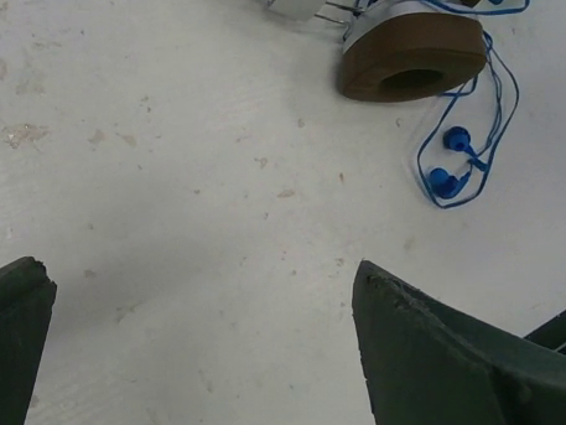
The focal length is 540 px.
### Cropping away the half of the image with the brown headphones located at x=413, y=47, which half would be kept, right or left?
left

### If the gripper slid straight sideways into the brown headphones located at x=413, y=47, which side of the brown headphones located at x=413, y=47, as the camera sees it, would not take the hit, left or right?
right

